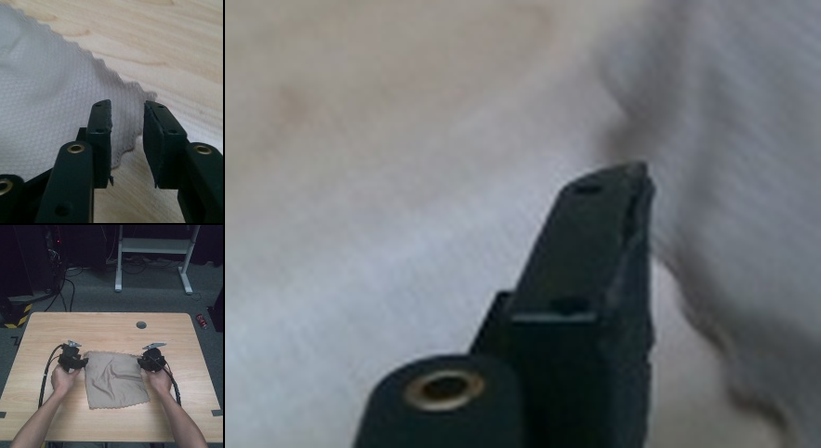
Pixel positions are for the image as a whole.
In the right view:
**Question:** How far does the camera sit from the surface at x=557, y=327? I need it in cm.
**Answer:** 7.4

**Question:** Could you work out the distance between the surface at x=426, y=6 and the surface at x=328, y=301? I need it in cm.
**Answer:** 5.3

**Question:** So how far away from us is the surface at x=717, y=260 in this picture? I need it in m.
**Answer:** 0.139

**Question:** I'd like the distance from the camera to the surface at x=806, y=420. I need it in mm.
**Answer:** 129

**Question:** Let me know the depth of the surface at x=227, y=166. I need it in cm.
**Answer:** 15.4

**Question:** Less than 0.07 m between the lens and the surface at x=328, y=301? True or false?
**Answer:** False

